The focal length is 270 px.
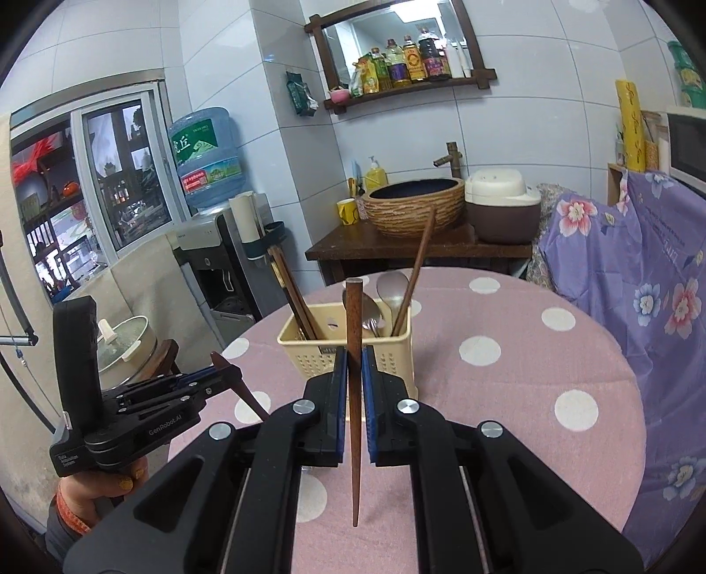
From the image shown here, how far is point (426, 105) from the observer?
0.94m

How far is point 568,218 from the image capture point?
0.57 m

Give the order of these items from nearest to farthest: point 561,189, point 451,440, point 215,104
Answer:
point 451,440 < point 561,189 < point 215,104

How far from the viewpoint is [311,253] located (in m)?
1.01

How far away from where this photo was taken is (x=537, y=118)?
2.496ft

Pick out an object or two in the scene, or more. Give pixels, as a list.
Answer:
- single wooden chopstick [354,398]

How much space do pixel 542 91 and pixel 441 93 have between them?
0.45m

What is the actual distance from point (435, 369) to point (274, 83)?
3.492 feet

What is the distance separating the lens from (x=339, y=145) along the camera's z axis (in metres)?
1.20

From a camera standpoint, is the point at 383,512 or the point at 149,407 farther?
the point at 383,512

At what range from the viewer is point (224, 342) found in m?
1.22

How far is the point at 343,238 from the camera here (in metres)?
1.04

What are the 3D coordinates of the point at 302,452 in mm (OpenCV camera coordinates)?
(-14, 45, 62)

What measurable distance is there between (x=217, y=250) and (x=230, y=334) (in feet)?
1.48

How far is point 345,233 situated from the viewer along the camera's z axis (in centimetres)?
110.0

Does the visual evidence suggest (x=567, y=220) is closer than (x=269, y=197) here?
Yes

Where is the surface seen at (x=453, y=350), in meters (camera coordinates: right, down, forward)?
(0.162, 0.106, 0.413)

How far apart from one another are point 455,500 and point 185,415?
6.01 inches
